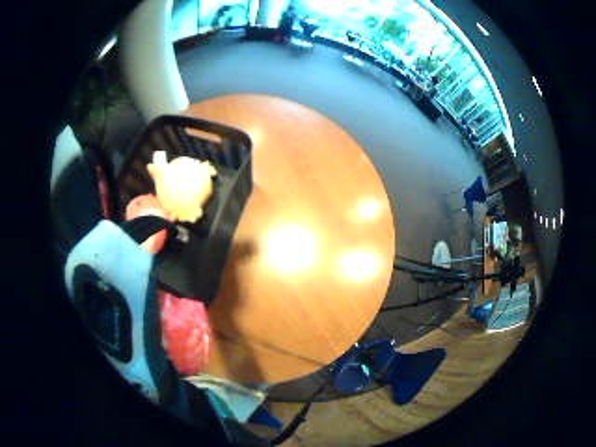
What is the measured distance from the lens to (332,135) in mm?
443

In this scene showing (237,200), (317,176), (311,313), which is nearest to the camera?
(237,200)

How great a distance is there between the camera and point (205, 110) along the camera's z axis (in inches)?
15.42

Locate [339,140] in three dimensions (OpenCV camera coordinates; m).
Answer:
(0.130, -0.260, 0.443)

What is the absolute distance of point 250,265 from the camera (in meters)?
0.294

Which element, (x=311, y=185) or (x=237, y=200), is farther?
(x=311, y=185)

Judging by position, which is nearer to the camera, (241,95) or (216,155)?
(216,155)

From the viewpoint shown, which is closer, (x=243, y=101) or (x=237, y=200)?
(x=237, y=200)

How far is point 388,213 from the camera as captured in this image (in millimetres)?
419

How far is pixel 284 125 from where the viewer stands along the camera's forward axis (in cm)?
41.4

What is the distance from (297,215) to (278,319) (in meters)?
0.255

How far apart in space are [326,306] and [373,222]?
26.8 cm

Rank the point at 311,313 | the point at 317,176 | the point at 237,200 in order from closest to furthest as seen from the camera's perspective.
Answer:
the point at 237,200 < the point at 311,313 < the point at 317,176

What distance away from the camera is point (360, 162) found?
439 millimetres

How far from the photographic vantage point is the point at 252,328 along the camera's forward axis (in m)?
0.253

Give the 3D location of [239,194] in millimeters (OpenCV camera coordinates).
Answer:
(-105, -34, 221)

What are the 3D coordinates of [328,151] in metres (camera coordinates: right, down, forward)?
(0.083, -0.202, 0.419)

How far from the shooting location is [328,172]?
39.9cm

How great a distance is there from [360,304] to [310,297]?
0.150 m

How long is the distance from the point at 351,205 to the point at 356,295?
24.8 cm

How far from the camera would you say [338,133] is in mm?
452

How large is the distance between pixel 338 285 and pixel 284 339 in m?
0.190

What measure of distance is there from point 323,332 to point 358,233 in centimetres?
27.9
